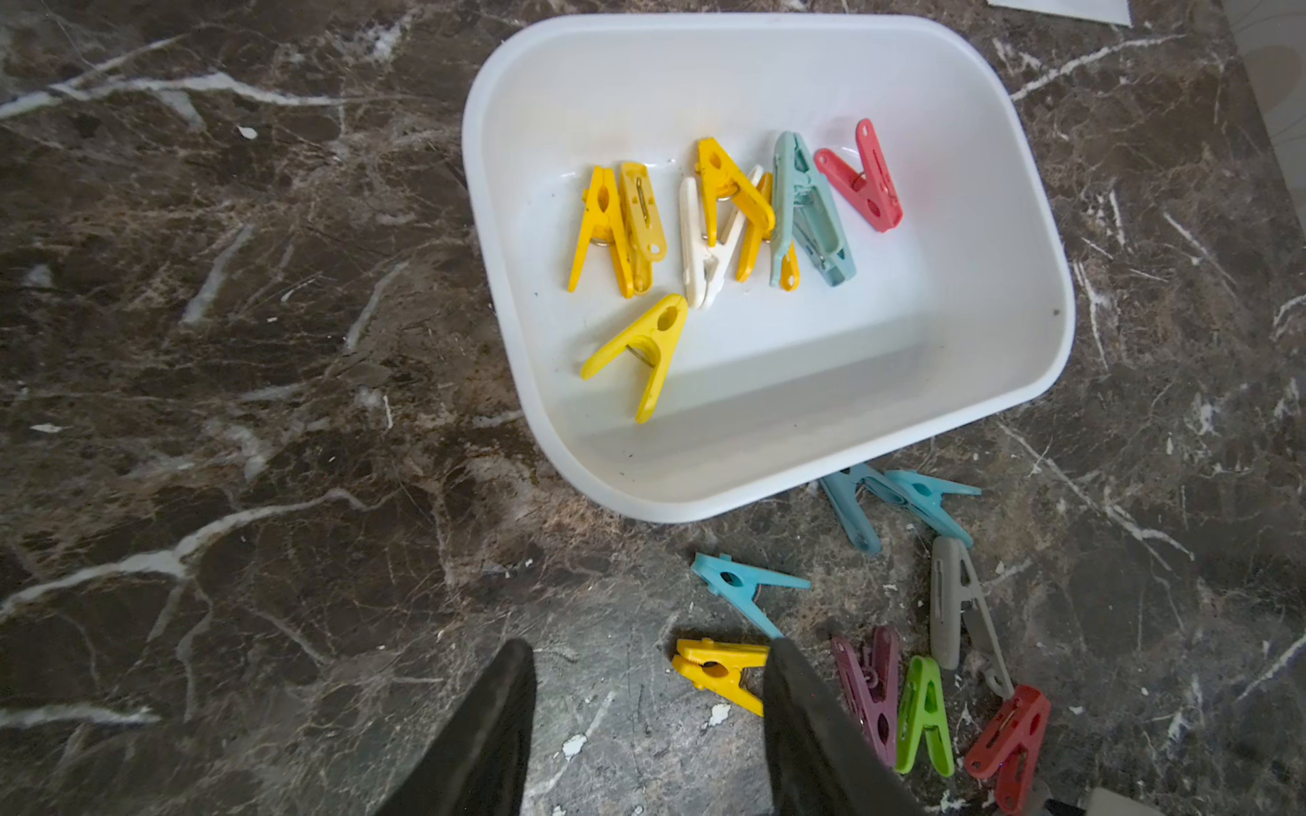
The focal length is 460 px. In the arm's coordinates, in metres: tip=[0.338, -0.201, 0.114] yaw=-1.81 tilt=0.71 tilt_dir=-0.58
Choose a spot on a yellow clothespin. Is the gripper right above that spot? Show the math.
Yellow clothespin: pixel (650, 335)
Spot straight below the gripper: (580, 585)
Error right in the picture ≈ 0.026 m
Error up in the picture ≈ 0.098 m
Picture right, in the arm's axes = (cos(yaw), sin(yaw)) = (cos(-1.81), sin(-1.81)) = (-0.237, -0.972)
Picture up, in the arm's axes = (-sin(yaw), cos(yaw)) = (0.972, -0.237)
Move = error right × picture right + error up × picture up = 0.026 × (-0.237, -0.972) + 0.098 × (0.972, -0.237) = (0.089, -0.048) m
New position = tip + move = (0.338, -0.201) + (0.089, -0.048) = (0.427, -0.249) m
Distance to move = √(0.089² + (-0.048)²) = 0.101 m
Lined up (within 0.02 m)? 0.101 ≥ 0.02, so no
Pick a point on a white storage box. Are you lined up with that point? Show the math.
White storage box: pixel (813, 378)
Spot straight below the gripper: (580, 585)
Error right in the picture ≈ 0.116 m
Error up in the picture ≈ 0.090 m
Picture right, in the arm's axes = (cos(yaw), sin(yaw)) = (cos(-1.81), sin(-1.81)) = (-0.237, -0.972)
Picture up, in the arm's axes = (-sin(yaw), cos(yaw)) = (0.972, -0.237)
Move = error right × picture right + error up × picture up = 0.116 × (-0.237, -0.972) + 0.090 × (0.972, -0.237) = (0.060, -0.134) m
New position = tip + move = (0.338, -0.201) + (0.060, -0.134) = (0.398, -0.335) m
Distance to move = √(0.060² + (-0.134)²) = 0.147 m
Lined up (within 0.02 m)? 0.147 ≥ 0.02, so no
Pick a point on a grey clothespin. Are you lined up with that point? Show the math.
Grey clothespin: pixel (959, 604)
Spot straight below the gripper: (580, 585)
Error right in the picture ≈ 0.186 m
Error up in the picture ≈ -0.015 m
Picture right, in the arm's axes = (cos(yaw), sin(yaw)) = (cos(-1.81), sin(-1.81)) = (-0.237, -0.972)
Picture up, in the arm's axes = (-sin(yaw), cos(yaw)) = (0.972, -0.237)
Move = error right × picture right + error up × picture up = 0.186 × (-0.237, -0.972) + (-0.015) × (0.972, -0.237) = (-0.059, -0.177) m
New position = tip + move = (0.338, -0.201) + (-0.059, -0.177) = (0.279, -0.378) m
Distance to move = √((-0.059)² + (-0.177)²) = 0.187 m
Lined up (within 0.02 m)? 0.187 ≥ 0.02, so no
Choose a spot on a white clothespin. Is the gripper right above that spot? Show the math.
White clothespin: pixel (705, 259)
Spot straight below the gripper: (580, 585)
Error right in the picture ≈ 0.053 m
Error up in the picture ≈ 0.136 m
Picture right, in the arm's axes = (cos(yaw), sin(yaw)) = (cos(-1.81), sin(-1.81)) = (-0.237, -0.972)
Picture up, in the arm's axes = (-sin(yaw), cos(yaw)) = (0.972, -0.237)
Move = error right × picture right + error up × picture up = 0.053 × (-0.237, -0.972) + 0.136 × (0.972, -0.237) = (0.120, -0.084) m
New position = tip + move = (0.338, -0.201) + (0.120, -0.084) = (0.458, -0.285) m
Distance to move = √(0.120² + (-0.084)²) = 0.146 m
Lined up (within 0.02 m)? 0.146 ≥ 0.02, so no
